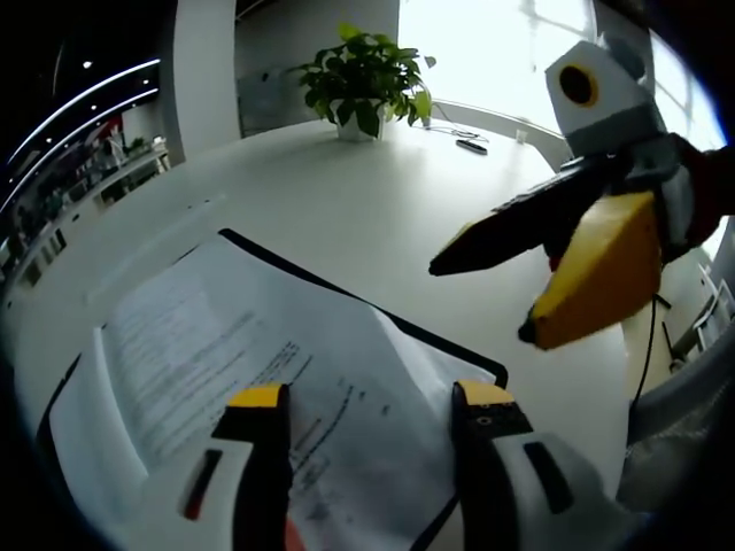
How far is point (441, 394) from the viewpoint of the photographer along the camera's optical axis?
11.3 cm

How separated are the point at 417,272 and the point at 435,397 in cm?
11.6

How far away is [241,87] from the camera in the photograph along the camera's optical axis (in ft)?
7.131

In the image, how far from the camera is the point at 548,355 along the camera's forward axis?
0.142 metres

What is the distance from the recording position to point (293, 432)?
10.0 cm

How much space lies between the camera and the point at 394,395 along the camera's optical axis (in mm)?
114

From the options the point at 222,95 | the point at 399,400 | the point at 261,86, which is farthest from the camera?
the point at 261,86

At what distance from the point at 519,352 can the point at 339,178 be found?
349mm

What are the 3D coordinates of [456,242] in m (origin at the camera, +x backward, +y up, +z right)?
(-0.118, 0.017, 0.044)

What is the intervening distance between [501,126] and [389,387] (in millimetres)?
2218

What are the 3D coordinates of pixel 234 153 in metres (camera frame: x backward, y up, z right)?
(-0.587, 0.374, -0.416)

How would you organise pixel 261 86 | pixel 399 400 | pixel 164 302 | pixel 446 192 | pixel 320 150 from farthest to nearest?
pixel 261 86 > pixel 320 150 > pixel 446 192 > pixel 164 302 > pixel 399 400

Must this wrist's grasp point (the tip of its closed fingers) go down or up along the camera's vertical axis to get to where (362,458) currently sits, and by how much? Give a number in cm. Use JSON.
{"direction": "down", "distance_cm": 2.8}

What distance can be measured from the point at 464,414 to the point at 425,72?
8.006 feet

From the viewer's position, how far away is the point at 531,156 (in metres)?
0.763

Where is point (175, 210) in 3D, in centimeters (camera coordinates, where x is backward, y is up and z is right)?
(-31.2, 11.4, -34.5)

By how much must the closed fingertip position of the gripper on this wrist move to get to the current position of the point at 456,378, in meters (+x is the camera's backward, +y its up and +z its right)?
(-0.009, -0.001, 0.046)

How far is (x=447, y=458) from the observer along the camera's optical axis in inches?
3.39

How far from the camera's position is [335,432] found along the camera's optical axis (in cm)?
10.1

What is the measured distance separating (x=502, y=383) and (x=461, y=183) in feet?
1.151

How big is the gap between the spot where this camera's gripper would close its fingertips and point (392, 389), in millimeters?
8

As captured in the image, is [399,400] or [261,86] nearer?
[399,400]

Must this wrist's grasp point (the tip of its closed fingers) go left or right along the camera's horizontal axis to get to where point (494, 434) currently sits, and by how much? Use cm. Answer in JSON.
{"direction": "right", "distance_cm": 3.8}

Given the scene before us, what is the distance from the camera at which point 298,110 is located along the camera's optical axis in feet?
7.363

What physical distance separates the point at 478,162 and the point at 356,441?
2.025ft

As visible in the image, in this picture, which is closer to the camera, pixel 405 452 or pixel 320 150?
pixel 405 452

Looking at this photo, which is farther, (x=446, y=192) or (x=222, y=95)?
(x=222, y=95)
